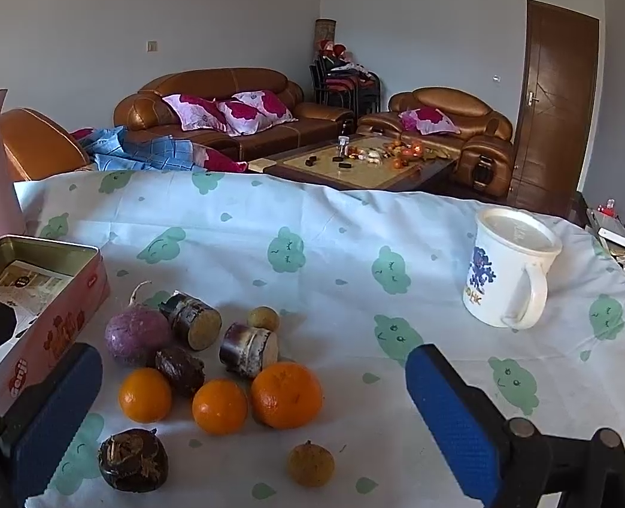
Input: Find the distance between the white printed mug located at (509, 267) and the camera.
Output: 12.1 in
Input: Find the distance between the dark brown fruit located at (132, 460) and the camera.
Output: 6.5 in
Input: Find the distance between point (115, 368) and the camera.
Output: 9.8 in
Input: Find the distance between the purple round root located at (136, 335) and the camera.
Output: 9.1 in
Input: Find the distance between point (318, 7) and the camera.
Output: 155.4 in
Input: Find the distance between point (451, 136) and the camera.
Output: 124.1 in
